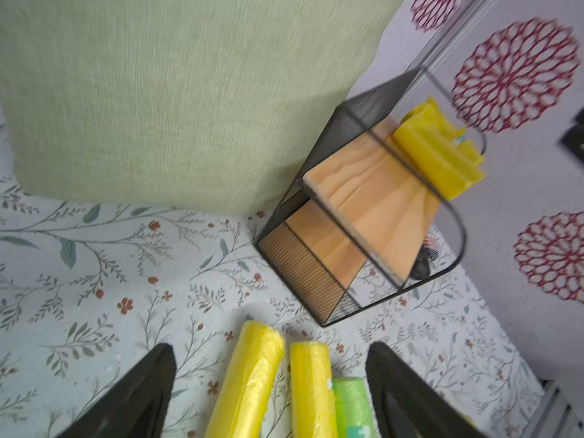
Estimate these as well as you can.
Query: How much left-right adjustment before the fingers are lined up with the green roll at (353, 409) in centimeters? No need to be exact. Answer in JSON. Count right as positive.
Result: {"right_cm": 9}
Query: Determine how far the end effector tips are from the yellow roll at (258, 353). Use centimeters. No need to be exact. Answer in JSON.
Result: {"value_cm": 21}
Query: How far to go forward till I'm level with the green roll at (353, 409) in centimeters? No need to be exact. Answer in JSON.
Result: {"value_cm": 10}
